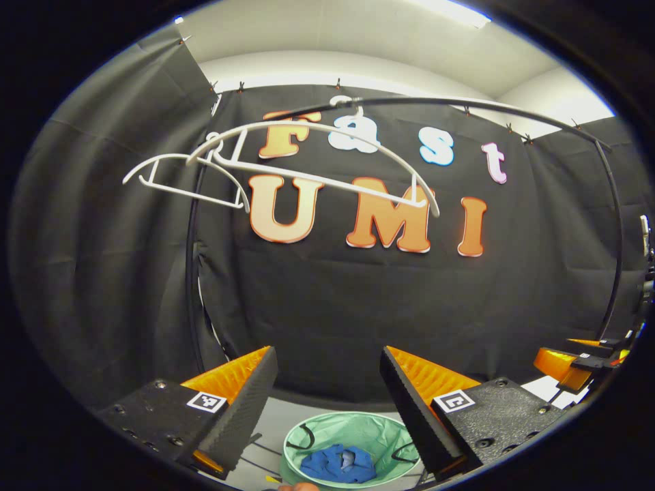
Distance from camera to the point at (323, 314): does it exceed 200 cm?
Nope
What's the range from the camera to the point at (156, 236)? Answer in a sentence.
The z-distance from the camera to the point at (156, 236) is 66 cm.
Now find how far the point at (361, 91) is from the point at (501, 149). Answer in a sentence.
The point at (361, 91) lies at a distance from the point at (501, 149) of about 90 cm.
